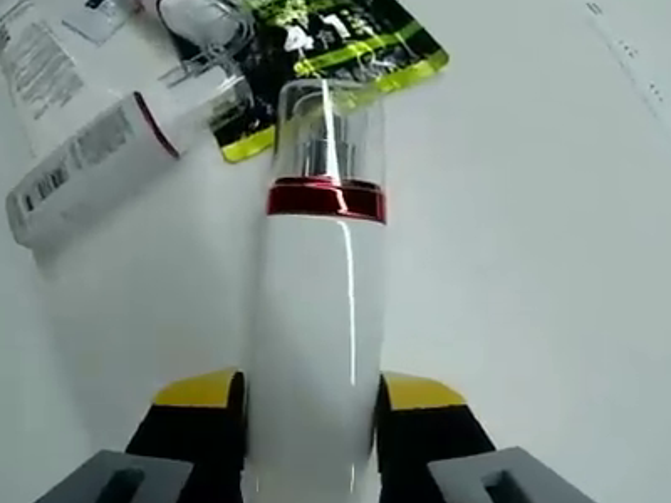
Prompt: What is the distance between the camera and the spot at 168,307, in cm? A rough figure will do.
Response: 13 centimeters

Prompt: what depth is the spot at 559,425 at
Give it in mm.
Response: 132 millimeters

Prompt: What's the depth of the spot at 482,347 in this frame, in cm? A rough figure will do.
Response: 14 centimeters

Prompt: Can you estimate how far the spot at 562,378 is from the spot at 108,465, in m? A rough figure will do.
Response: 0.18 meters

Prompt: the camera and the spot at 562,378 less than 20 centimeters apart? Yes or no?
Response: Yes

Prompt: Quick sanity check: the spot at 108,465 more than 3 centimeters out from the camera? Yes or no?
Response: Yes

